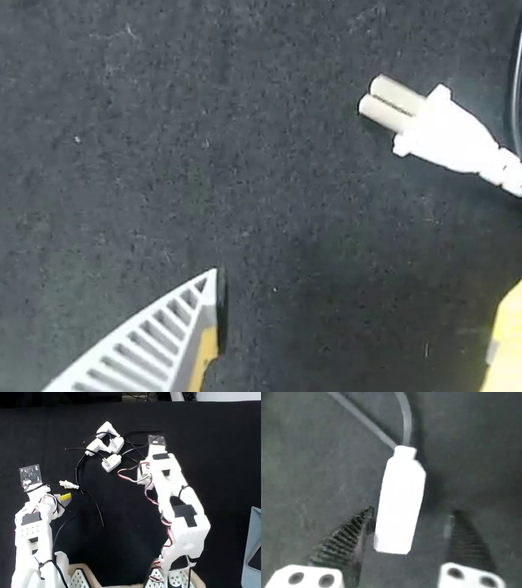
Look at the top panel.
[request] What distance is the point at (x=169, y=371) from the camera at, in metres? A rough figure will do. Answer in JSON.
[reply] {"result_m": 0.10}
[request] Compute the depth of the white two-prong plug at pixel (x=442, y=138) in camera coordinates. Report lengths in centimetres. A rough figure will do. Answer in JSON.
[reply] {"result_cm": 15}
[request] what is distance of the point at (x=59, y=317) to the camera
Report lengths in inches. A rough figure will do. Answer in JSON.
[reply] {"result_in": 6}
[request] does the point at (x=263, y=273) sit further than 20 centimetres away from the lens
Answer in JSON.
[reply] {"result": false}
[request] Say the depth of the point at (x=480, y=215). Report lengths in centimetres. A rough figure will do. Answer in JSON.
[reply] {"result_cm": 16}
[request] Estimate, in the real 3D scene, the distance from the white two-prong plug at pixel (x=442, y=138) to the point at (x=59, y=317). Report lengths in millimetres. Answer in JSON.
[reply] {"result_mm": 121}
